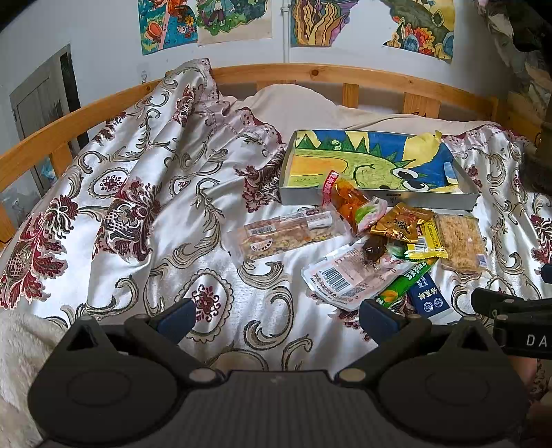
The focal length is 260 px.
From the lens, point column 201, row 347 is about 8 inches away.
From the lens, point column 265, row 356 is about 8 inches away.
From the lens, point column 155, row 70 is about 29 inches away.
